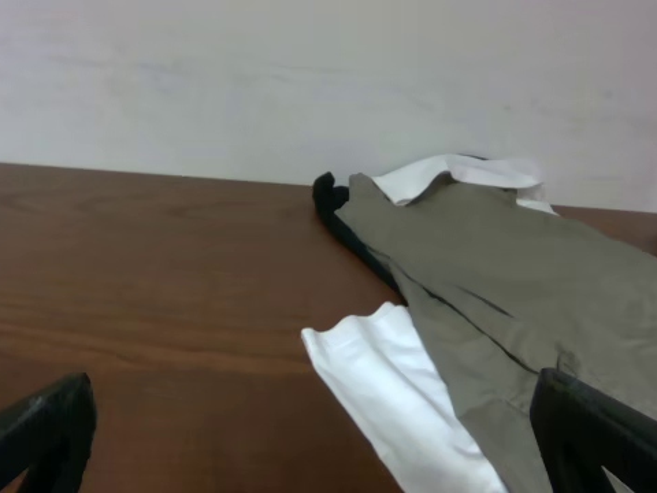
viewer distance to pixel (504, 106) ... 23 in
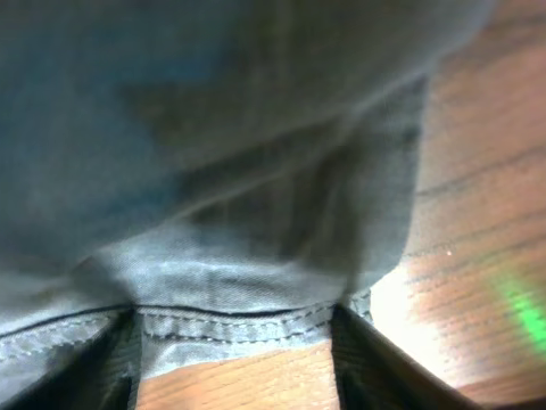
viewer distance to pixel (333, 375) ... 3 in
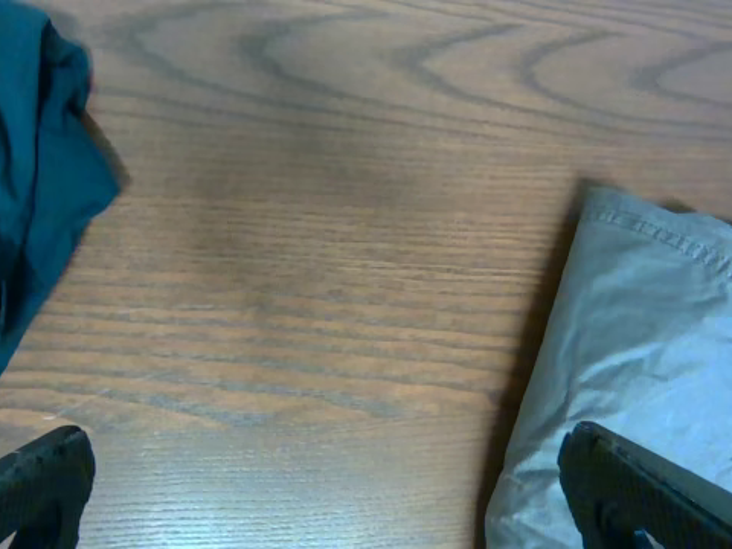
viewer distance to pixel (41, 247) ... 10 in
